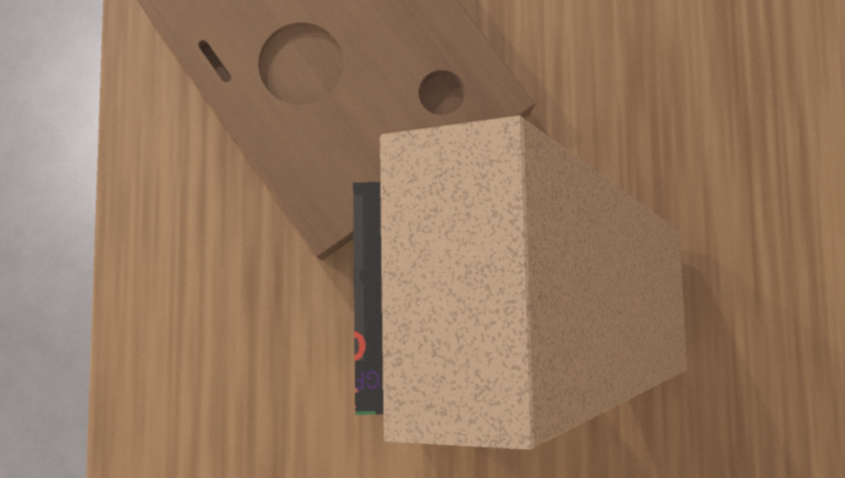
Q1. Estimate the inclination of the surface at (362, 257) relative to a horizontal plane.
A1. 0 degrees

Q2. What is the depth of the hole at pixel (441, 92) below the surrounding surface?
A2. 0.3 in

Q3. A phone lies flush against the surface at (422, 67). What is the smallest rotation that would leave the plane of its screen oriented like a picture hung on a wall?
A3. 90 degrees

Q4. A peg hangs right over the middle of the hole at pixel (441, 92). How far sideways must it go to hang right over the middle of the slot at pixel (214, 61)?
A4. 3.8 in

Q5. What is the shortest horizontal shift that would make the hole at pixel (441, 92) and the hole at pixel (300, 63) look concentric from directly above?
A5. 2.4 in

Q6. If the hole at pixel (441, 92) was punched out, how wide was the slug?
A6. 0.8 in

